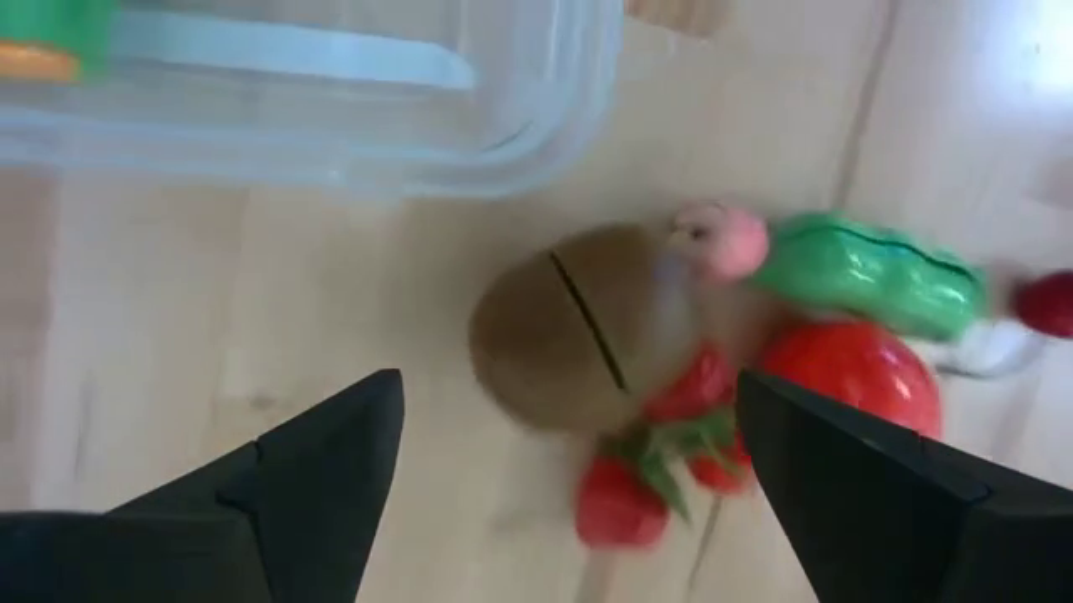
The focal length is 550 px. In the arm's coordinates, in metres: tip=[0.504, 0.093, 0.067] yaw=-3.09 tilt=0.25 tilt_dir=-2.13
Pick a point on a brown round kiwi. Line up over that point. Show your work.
Brown round kiwi: pixel (577, 335)
Where the gripper would land: (558, 355)
Error right in the image ≈ 0.004 m
Error up in the image ≈ 0.005 m
Image right, in the arm's axes = (cos(yaw), sin(yaw)) = (cos(-3.09), sin(-3.09)) = (-0.999, -0.052)
Image up, in the arm's axes = (-sin(yaw), cos(yaw)) = (0.052, -0.999)
Move = error right × image right + error up × image up = 0.004 × (-0.999, -0.052) + 0.005 × (0.052, -0.999) = (-0.004, -0.005) m
New position = tip + move = (0.504, 0.093) + (-0.004, -0.005) = (0.500, 0.088) m
Distance to move = √((-0.004)² + (-0.005)²) = 0.006 m
Lined up already (within 0.02 m)? 0.006 < 0.02, so yes
